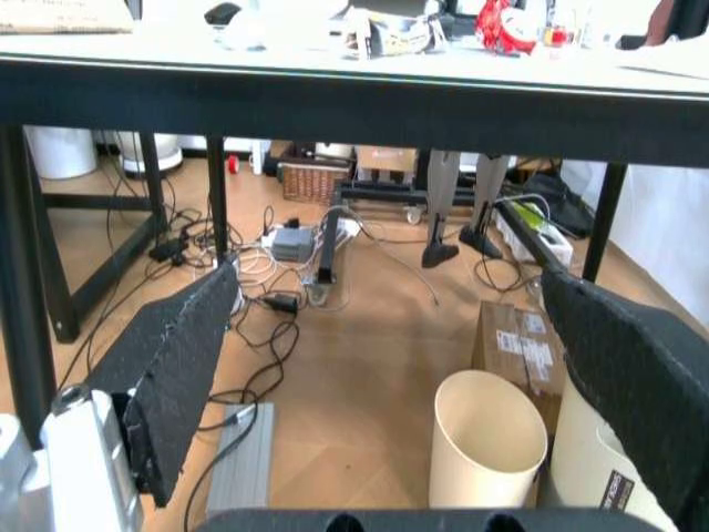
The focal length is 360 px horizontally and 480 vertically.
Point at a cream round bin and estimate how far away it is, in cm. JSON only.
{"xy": [489, 453], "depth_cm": 85.2}
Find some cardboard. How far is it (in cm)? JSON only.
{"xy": [372, 157], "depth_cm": 214.1}
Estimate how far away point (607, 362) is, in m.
0.086
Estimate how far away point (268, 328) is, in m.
1.350
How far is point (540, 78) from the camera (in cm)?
27.8
